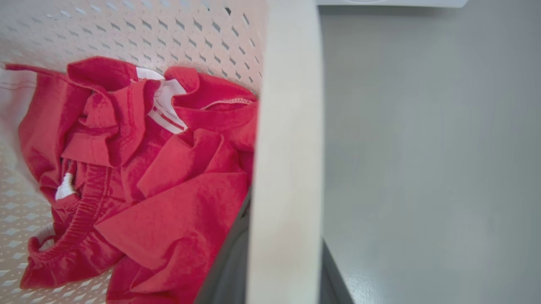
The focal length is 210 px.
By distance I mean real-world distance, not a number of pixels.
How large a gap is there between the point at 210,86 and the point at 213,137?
0.036 meters

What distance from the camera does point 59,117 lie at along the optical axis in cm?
14.9

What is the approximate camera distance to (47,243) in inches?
5.91

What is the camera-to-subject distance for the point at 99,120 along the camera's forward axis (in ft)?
0.515

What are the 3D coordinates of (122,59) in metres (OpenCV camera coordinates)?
(-0.110, -0.081, 0.151)

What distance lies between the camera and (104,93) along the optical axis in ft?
0.509

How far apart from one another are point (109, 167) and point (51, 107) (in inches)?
2.34

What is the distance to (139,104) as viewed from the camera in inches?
5.94

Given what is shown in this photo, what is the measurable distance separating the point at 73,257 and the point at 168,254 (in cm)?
8.1

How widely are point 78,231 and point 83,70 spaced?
0.120m

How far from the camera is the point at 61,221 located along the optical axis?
0.514 feet

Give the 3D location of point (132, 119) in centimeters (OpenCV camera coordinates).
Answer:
(-10.5, -3.7, 15.6)

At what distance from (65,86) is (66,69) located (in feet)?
0.039

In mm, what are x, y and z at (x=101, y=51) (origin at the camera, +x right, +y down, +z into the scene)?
(-122, -85, 145)

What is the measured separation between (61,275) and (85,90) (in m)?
0.141

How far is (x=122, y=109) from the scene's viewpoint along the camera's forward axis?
0.156 meters

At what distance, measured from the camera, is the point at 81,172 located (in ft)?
0.511

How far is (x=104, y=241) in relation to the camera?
0.514ft
